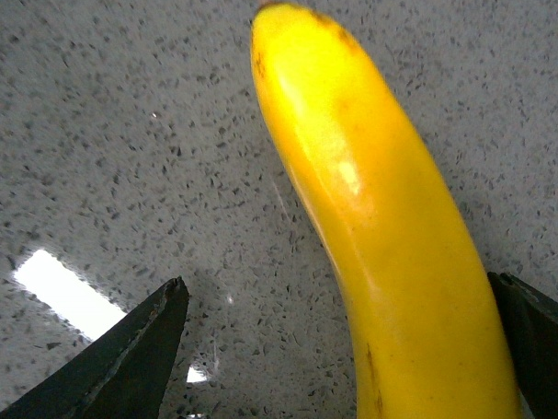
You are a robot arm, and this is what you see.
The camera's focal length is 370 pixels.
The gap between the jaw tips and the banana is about 25 mm.
